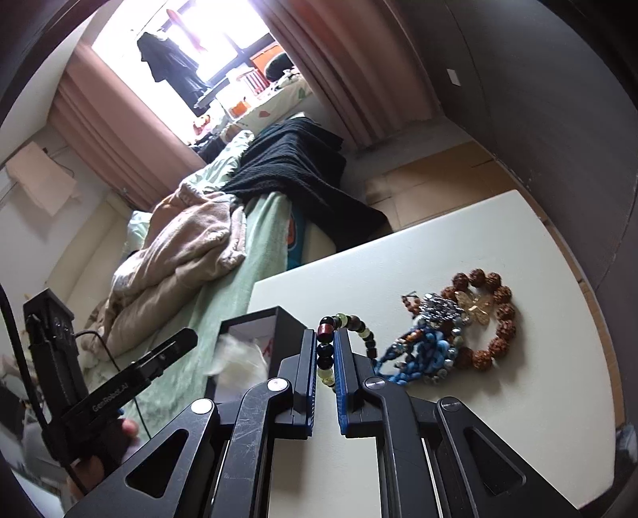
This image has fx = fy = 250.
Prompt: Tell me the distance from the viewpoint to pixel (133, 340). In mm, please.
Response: 595

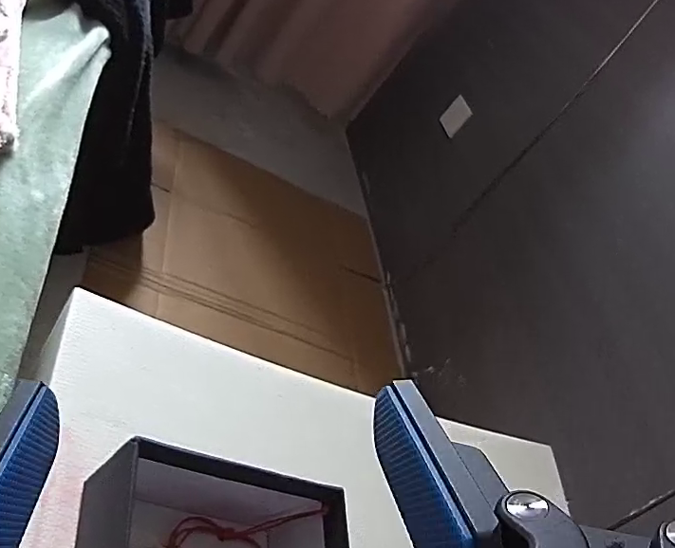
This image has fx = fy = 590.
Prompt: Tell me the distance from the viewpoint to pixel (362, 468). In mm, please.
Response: 353

